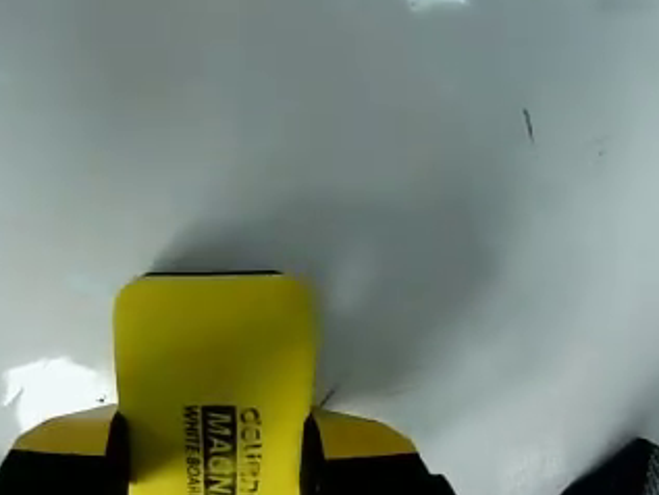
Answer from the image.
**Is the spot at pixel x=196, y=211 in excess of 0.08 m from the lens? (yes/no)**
yes

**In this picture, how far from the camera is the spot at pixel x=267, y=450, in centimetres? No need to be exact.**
approx. 9 cm

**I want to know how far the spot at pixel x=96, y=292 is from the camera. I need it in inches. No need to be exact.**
approx. 5 in

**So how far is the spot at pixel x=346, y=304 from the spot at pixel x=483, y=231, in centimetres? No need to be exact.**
approx. 6 cm

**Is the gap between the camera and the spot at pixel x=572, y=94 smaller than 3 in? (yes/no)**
no

